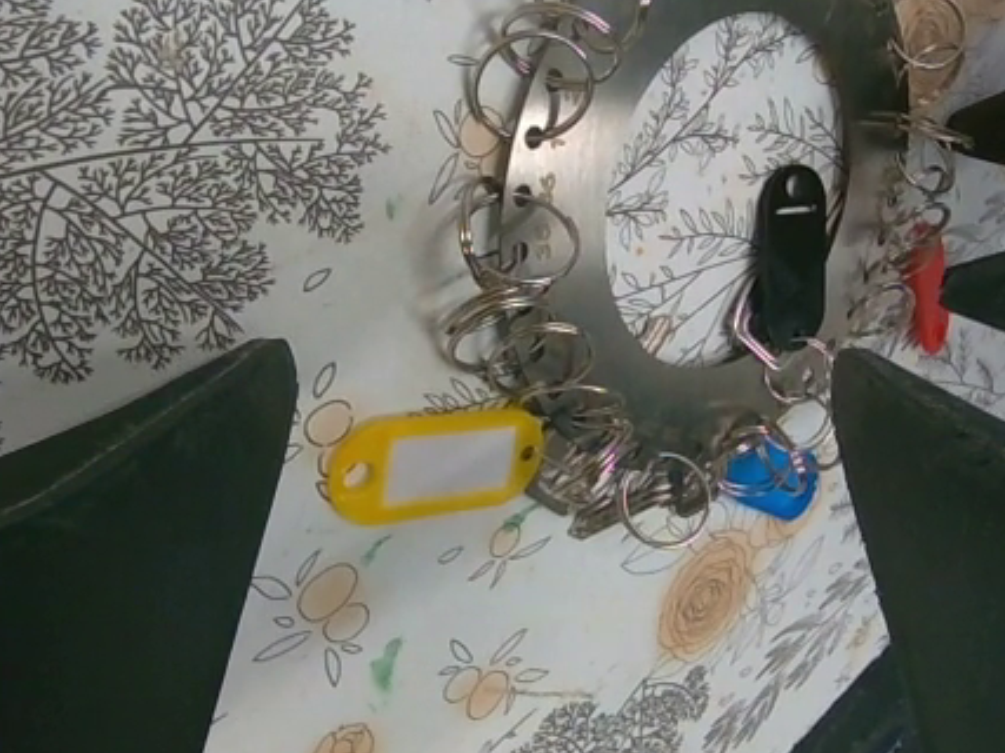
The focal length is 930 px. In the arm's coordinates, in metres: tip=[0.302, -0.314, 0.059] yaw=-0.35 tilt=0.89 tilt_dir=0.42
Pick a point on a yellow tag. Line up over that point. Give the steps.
Yellow tag: pixel (401, 469)
Going straight down, the gripper lands at: (429, 305)
Error right in the image ≈ -0.009 m
Error up in the image ≈ -0.032 m
Image right, in the arm's axes = (cos(yaw), sin(yaw)) = (cos(-0.35), sin(-0.35)) = (0.939, -0.343)
Image up, in the arm's axes = (-sin(yaw), cos(yaw)) = (0.343, 0.939)
Move = error right · image right + error up · image up = -0.009 · (0.939, -0.343) + (-0.032) · (0.343, 0.939) = (-0.019, -0.027) m
Goal = tip + move = (0.302, -0.314) + (-0.019, -0.027) = (0.283, -0.341) m
Length of the move = √((-0.019)² + (-0.027)²) = 0.033 m
Lined up before moving (within 0.02 m)? 0.033 ≥ 0.02, so no
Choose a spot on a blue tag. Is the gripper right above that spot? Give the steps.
Blue tag: pixel (766, 483)
Going straight down, the gripper lands at: (429, 305)
Error right in the image ≈ 0.105 m
Error up in the image ≈ -0.078 m
Image right, in the arm's axes = (cos(yaw), sin(yaw)) = (cos(-0.35), sin(-0.35)) = (0.939, -0.343)
Image up, in the arm's axes = (-sin(yaw), cos(yaw)) = (0.343, 0.939)
Move = error right · image right + error up · image up = 0.105 · (0.939, -0.343) + (-0.078) · (0.343, 0.939) = (0.072, -0.109) m
Goal = tip + move = (0.302, -0.314) + (0.072, -0.109) = (0.374, -0.423) m
Length of the move = √(0.072² + (-0.109)²) = 0.131 m
Lined up (within 0.02 m)? 0.131 ≥ 0.02, so no
